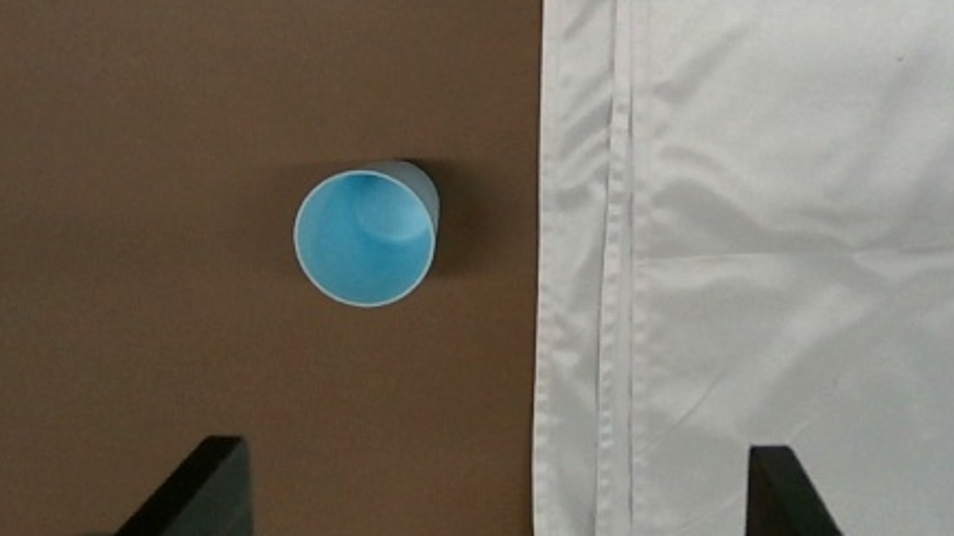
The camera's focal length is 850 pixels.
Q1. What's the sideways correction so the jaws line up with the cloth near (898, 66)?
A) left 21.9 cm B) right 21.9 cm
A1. B

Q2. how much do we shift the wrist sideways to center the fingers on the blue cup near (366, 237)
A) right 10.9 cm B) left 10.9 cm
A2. B

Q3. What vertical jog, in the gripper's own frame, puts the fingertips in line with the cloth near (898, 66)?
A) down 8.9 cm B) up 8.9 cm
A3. B

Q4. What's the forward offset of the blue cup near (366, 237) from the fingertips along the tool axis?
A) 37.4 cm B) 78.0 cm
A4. A

